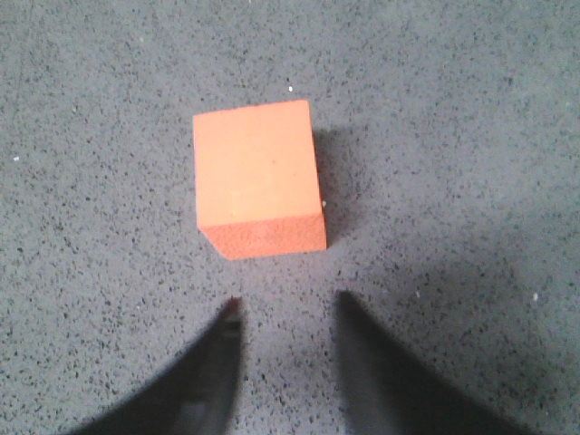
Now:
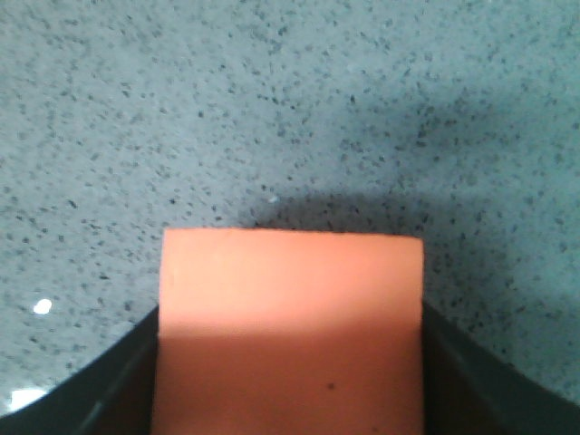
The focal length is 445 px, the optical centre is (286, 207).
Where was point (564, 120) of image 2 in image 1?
[409, 72]
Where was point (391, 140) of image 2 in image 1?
[311, 97]
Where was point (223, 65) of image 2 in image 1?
[212, 74]
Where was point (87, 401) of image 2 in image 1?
on the gripper
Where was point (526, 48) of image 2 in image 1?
[383, 40]
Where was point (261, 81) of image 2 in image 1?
[234, 78]
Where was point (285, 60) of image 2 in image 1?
[247, 66]
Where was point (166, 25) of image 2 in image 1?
[179, 59]
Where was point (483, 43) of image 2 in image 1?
[358, 42]
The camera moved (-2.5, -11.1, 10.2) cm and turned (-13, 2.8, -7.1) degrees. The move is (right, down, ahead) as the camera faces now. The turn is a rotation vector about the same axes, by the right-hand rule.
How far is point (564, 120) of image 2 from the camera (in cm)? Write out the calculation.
In image 1: (409, 72)
Lens distortion: small
Without the rotation = (409, 72) rotated by (13, -2.8, 7.1) degrees = (420, -28)
Disparity in y = -28 - 120 = -148 px
Pixels from centre = -28 - 207 = -235 px
Depth = (focal length × move down - pixels from centre × move ahead) / disparity = (445 × (-11.1) - (-235) × 10.2) / (-148) = (-4939.5 - (-2397)) / (-148) = -2542.5 / (-148) = 17.2 cm
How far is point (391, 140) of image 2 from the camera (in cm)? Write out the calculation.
In image 1: (311, 97)
Lens distortion: small
Without the rotation = (311, 97) rotated by (13, -2.8, 7.1) degrees = (312, -15)
Disparity in y = -15 - 140 = -155 px
Pixels from centre = -15 - 207 = -222 px
Depth = (focal length × move down - pixels from centre × move ahead) / disparity = (445 × (-11.1) - (-222) × 10.2) / (-155) = (-4939.5 - (-2264.4)) / (-155) = -2675.1 / (-155) = 17.3 cm
